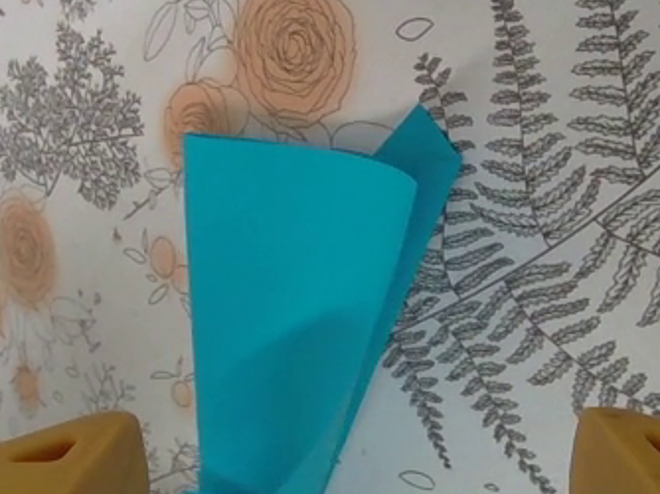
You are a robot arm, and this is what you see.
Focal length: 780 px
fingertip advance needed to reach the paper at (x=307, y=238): 3.6 inches
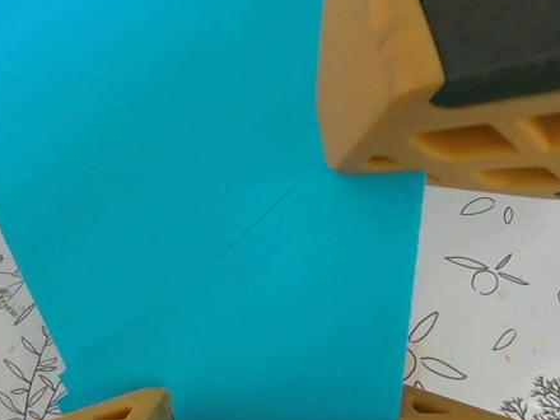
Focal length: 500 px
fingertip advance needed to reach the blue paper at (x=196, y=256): 0.9 inches
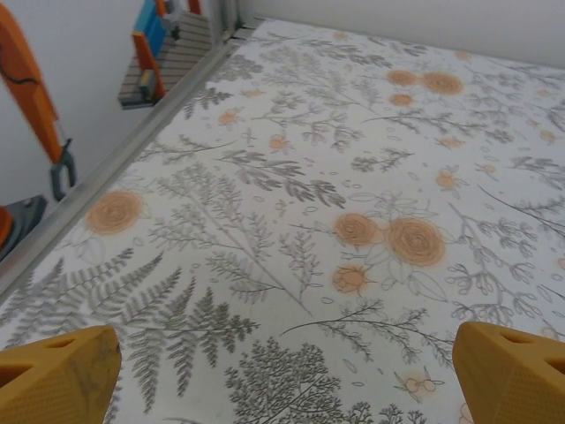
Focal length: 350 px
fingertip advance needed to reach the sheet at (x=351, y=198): 6.9 inches
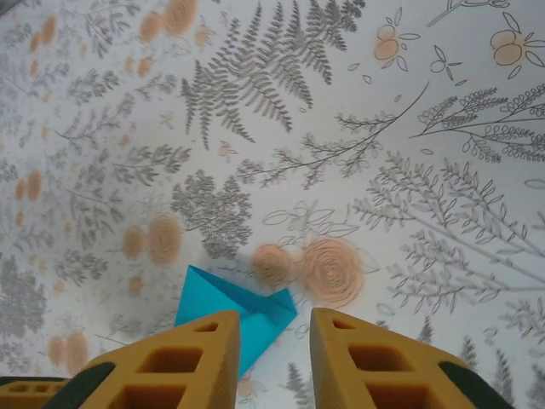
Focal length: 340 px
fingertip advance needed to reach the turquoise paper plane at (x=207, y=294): 3.6 inches
